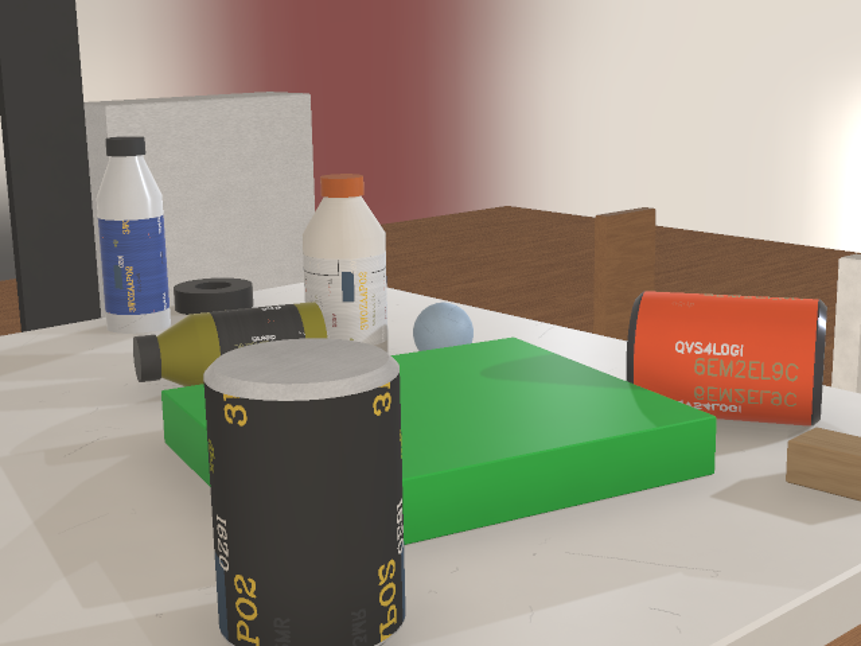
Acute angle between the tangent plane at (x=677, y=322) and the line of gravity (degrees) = 45
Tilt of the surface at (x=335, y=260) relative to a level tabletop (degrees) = 89
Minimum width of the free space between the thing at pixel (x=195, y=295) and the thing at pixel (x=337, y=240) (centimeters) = 15.7
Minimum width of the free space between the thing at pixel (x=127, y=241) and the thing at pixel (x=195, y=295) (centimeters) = 2.4
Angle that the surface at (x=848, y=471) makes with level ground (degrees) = 90
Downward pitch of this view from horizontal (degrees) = 13
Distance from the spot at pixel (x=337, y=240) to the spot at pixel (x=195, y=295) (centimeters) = 23.3
